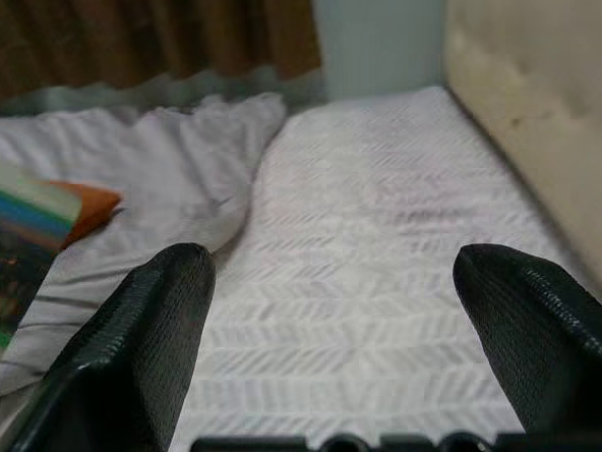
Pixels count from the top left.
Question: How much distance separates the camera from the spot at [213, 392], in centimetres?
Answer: Around 42.5 cm.

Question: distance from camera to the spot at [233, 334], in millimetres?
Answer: The camera is 479 mm from the spot at [233, 334].

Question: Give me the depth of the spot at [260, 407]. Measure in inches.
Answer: Somewhere near 15.9 in.

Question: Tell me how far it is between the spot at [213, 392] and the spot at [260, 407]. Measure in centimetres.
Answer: Somewhere around 5.5 cm.

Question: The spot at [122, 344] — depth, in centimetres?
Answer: Looks like 6.1 cm.

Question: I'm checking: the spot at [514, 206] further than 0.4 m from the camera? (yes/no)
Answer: Yes

